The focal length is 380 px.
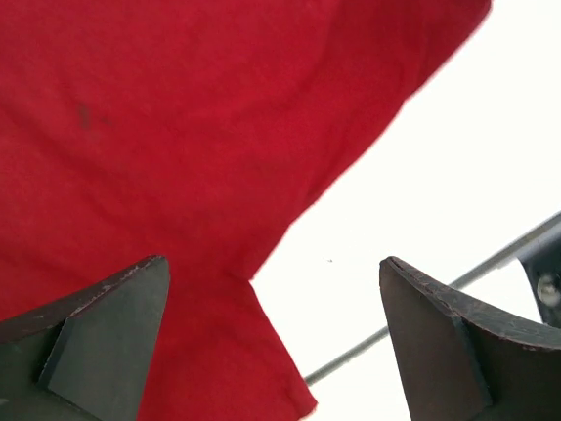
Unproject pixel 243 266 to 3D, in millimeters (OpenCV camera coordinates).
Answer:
(-25, 38, 262)

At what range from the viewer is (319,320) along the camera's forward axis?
0.930 ft

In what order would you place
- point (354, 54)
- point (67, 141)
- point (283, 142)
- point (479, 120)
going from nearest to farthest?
point (67, 141), point (283, 142), point (354, 54), point (479, 120)

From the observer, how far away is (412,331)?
11.1 centimetres

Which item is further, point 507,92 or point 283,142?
point 507,92

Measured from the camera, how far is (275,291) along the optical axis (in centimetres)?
27.4

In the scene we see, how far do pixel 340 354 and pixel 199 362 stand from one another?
4.28 inches

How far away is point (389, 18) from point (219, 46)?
14.9 cm

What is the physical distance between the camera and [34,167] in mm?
226

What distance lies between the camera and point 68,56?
0.782 ft

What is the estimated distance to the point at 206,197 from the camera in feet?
0.84

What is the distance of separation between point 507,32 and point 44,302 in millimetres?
452

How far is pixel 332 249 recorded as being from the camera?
292mm

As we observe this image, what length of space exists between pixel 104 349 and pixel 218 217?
0.16 metres

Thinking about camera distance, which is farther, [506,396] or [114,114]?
[114,114]

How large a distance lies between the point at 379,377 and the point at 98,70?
0.977 ft

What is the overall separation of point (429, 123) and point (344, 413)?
0.25 m

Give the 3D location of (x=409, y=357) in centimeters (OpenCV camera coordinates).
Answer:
(4.0, 4.5, 11.4)

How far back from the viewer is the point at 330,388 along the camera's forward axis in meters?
0.28

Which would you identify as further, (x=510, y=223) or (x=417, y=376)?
(x=510, y=223)

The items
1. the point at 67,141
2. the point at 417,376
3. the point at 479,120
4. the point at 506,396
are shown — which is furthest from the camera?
the point at 479,120

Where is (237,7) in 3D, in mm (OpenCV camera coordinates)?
(-31, -146, 279)

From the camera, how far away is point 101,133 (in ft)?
0.79
